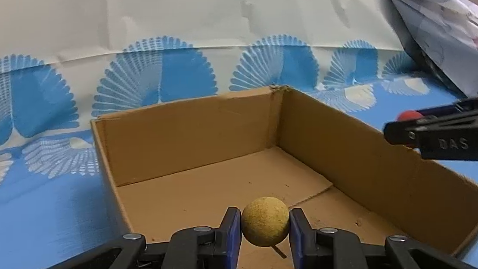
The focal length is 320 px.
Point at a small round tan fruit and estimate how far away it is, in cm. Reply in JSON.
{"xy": [267, 214], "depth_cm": 14.1}
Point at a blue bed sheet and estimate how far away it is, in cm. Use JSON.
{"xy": [37, 220], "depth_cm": 33.7}
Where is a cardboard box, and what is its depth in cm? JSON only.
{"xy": [178, 162], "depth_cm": 42.3}
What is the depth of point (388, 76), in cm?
101.8
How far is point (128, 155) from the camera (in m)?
0.376
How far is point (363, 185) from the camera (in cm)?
40.6
